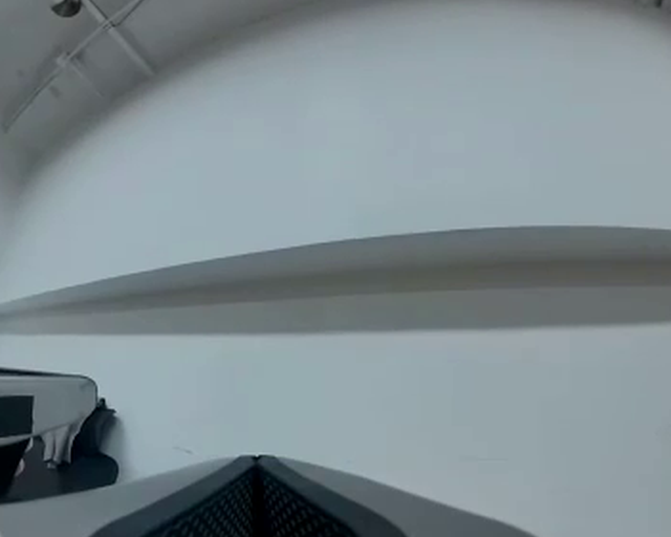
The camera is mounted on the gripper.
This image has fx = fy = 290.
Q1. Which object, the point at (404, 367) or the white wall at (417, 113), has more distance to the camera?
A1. The more distant is the white wall at (417, 113).

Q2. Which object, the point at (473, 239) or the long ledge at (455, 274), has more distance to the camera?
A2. The more distant is the long ledge at (455, 274).

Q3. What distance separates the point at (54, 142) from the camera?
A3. Close to 187.1 centimeters.

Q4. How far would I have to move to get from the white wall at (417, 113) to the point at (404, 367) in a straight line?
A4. 66.9 centimeters

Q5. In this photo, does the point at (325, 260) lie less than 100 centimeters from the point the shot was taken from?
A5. Yes

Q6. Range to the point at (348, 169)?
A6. It's about 73.8 centimeters away.

